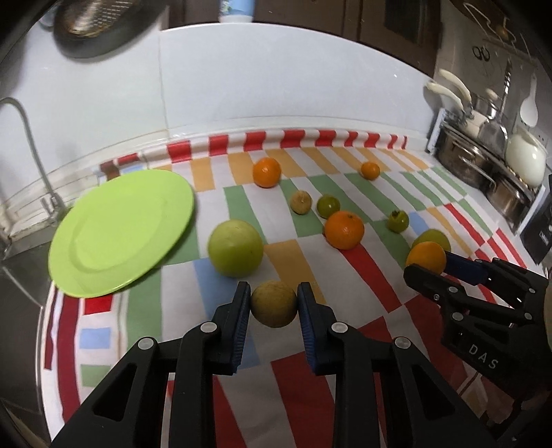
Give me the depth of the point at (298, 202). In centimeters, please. 24.2
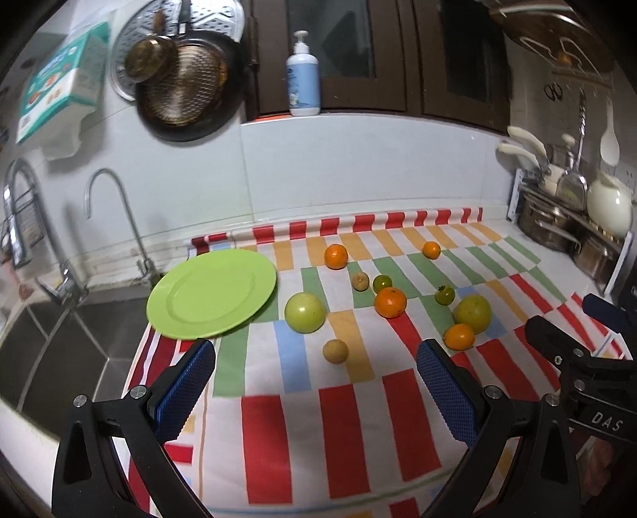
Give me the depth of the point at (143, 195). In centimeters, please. 41.3
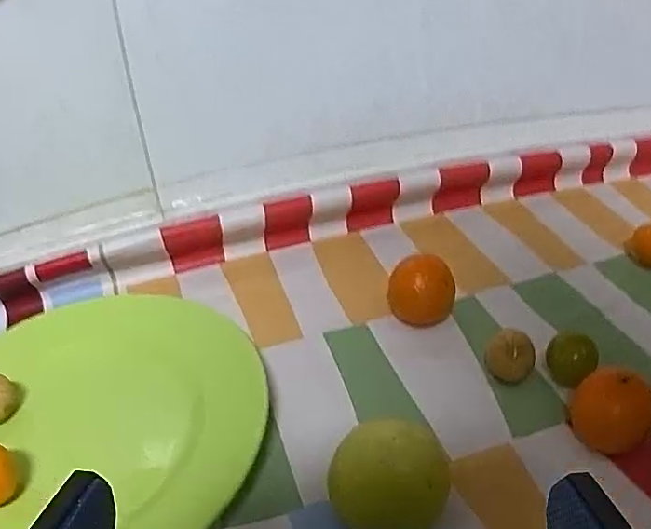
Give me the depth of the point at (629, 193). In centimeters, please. 46.2
